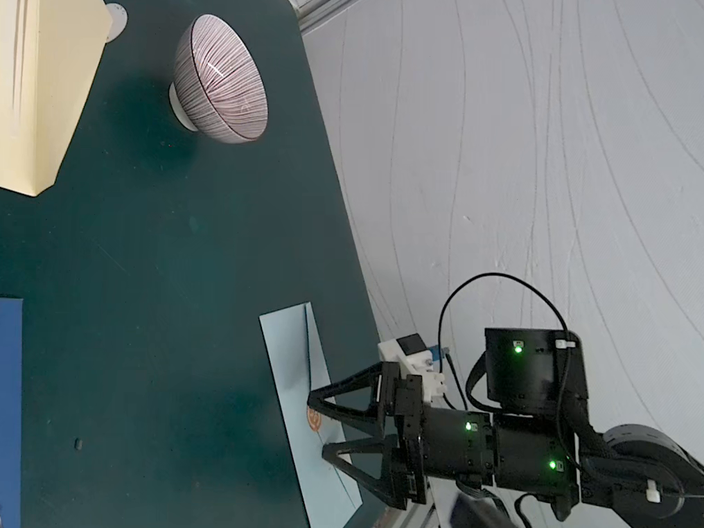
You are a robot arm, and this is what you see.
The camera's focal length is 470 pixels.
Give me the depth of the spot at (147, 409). 11.8 inches.
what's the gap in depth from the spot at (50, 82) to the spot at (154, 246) 2.8 inches.
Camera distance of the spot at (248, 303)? 17.5 inches.
